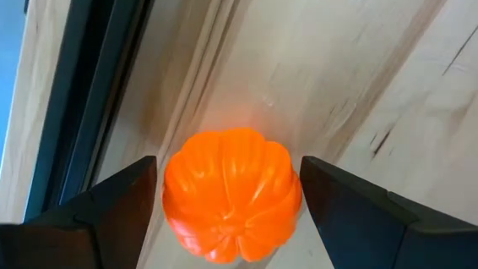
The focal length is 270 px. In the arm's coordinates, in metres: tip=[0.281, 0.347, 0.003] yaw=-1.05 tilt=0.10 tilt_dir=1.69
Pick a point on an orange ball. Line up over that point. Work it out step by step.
Orange ball: at (231, 192)
Going straight down, the gripper lands at: (235, 170)
Gap right in the picture ≈ 0.000 m
Gap up in the picture ≈ 0.001 m
Picture right, in the arm's axes = (cos(yaw), sin(yaw)) = (cos(-1.05), sin(-1.05)) = (0.498, -0.867)
Picture up, in the arm's axes = (-sin(yaw), cos(yaw)) = (0.867, 0.498)
Move = gap right × picture right + gap up × picture up = 0.000 × (0.498, -0.867) + 0.001 × (0.867, 0.498) = (0.001, 0.000) m
Goal = tip + move = (0.281, 0.347) + (0.001, 0.000) = (0.282, 0.347) m
Length of the move = √(0.001² + 0.000²) = 0.001 m
Already lined up (within 0.02 m)? 0.001 < 0.02, so yes
